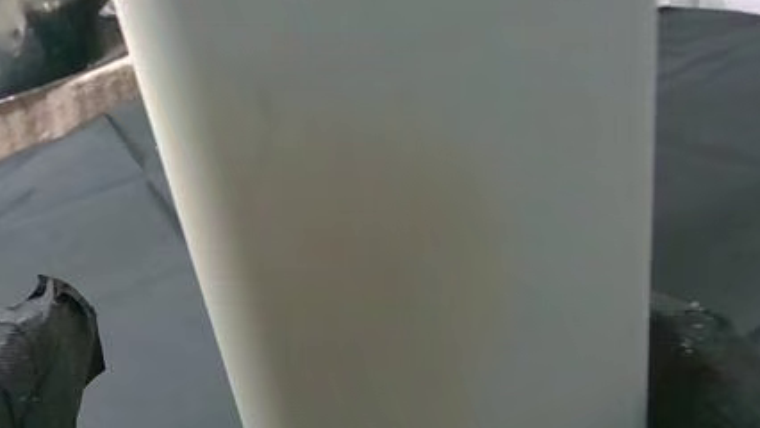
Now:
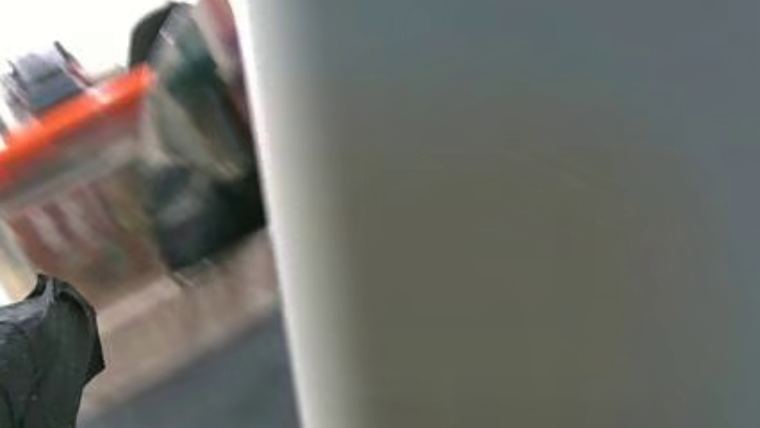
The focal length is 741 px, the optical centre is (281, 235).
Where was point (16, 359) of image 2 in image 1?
on the gripper
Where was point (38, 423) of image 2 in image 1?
on the gripper
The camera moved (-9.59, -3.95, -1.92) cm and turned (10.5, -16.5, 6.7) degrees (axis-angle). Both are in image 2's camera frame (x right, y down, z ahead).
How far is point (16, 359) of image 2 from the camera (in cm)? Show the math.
Same point in image 1: it moves with the camera, so can't triangulate
Depth ≈ 8.2 cm
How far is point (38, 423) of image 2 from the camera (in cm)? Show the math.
Same point in image 1: it moves with the camera, so can't triangulate
Depth ≈ 8.5 cm
